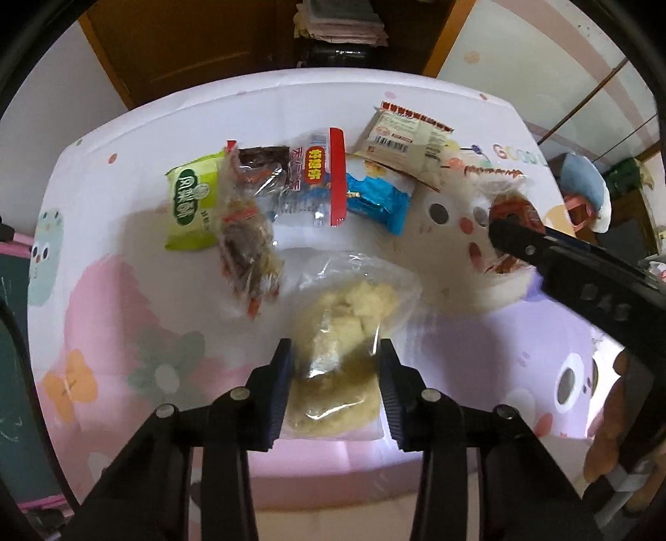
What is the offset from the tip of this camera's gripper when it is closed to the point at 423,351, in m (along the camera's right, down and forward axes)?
(0.062, 0.012, 0.029)

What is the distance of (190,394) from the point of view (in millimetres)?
140

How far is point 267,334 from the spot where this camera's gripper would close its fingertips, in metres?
0.045

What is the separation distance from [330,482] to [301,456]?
0.100 ft

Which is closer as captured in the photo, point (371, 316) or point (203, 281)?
point (371, 316)

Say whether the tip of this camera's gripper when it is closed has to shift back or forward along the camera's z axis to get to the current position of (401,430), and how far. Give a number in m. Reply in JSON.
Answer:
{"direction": "back", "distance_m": 0.064}

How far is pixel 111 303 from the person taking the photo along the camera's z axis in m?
0.144

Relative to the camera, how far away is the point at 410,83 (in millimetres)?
209

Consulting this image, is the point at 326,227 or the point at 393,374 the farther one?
the point at 326,227

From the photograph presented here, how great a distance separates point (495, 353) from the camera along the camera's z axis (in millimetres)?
164

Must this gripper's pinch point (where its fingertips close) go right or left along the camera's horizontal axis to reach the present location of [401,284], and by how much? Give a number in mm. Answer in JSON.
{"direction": "right", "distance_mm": 39}

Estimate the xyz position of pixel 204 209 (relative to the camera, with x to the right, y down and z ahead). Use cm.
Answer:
(-8.3, -4.7, 14.7)

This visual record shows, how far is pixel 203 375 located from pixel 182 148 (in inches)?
7.19

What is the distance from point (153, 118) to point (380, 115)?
0.743 ft

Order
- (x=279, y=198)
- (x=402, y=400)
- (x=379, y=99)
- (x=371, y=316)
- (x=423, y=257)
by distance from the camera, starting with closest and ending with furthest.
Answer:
(x=402, y=400) < (x=371, y=316) < (x=279, y=198) < (x=423, y=257) < (x=379, y=99)

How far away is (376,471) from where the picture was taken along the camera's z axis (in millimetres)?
141

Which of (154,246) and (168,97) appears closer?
(154,246)

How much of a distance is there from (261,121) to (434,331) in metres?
0.215

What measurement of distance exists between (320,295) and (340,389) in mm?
47

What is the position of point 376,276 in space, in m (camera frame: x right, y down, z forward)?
(0.024, -0.003, 0.134)

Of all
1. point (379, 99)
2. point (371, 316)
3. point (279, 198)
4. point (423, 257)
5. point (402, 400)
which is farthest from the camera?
point (379, 99)

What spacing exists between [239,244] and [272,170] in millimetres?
62

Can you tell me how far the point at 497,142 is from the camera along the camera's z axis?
0.207 meters

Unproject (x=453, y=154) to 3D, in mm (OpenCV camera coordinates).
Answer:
(111, -117, 193)

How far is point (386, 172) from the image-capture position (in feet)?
0.525

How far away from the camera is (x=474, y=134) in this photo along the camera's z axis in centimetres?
20.3

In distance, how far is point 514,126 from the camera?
0.220 meters
